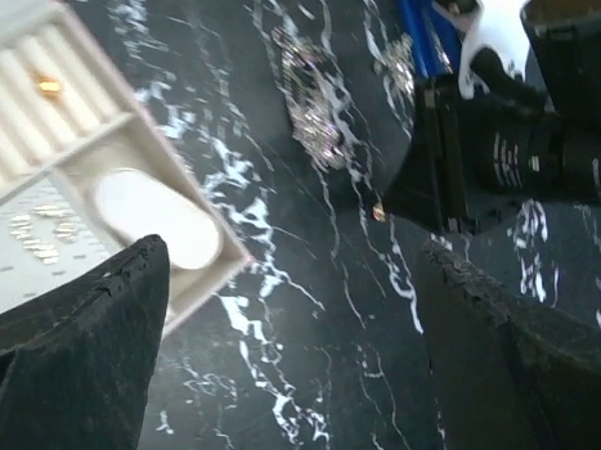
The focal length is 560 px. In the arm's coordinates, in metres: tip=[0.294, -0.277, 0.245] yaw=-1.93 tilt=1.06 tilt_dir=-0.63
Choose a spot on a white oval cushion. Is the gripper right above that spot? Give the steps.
White oval cushion: at (143, 208)
Spot straight below the gripper: (137, 251)
Gap right in the picture ≈ -0.012 m
Gap up in the picture ≈ 0.021 m
Picture right, in the arm's axes = (cos(yaw), sin(yaw)) = (cos(-1.93), sin(-1.93)) = (-0.352, -0.936)
Picture up, in the arm's axes = (-sin(yaw), cos(yaw)) = (0.936, -0.352)
Move = gap right × picture right + gap up × picture up = -0.012 × (-0.352, -0.936) + 0.021 × (0.936, -0.352) = (0.024, 0.004) m
Target = tip + move = (0.294, -0.277) + (0.024, 0.004) = (0.318, -0.273) m
Length of the move = √(0.024² + 0.004²) = 0.024 m
Lined up (within 0.02 m)? 0.024 ≥ 0.02, so no
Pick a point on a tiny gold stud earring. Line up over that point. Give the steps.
Tiny gold stud earring: at (49, 84)
Spot straight below the gripper: (137, 251)
Gap right in the picture ≈ -0.059 m
Gap up in the picture ≈ 0.084 m
Picture right, in the arm's axes = (cos(yaw), sin(yaw)) = (cos(-1.93), sin(-1.93)) = (-0.352, -0.936)
Picture up, in the arm's axes = (-sin(yaw), cos(yaw)) = (0.936, -0.352)
Move = gap right × picture right + gap up × picture up = -0.059 × (-0.352, -0.936) + 0.084 × (0.936, -0.352) = (0.099, 0.026) m
Target = tip + move = (0.294, -0.277) + (0.099, 0.026) = (0.393, -0.251) m
Length of the move = √(0.099² + 0.026²) = 0.102 m
Already lined up (within 0.02 m)? 0.102 ≥ 0.02, so no
